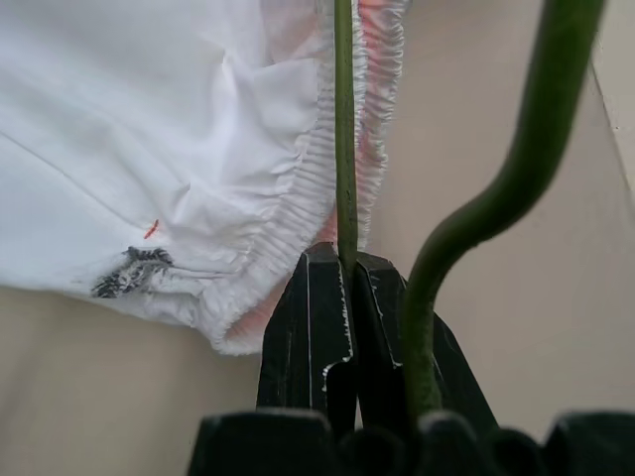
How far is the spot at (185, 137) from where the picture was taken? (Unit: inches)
Approx. 5.6 in.
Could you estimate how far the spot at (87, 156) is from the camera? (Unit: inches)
Approx. 5.3 in.
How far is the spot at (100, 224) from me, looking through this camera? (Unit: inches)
Approx. 5.0 in.
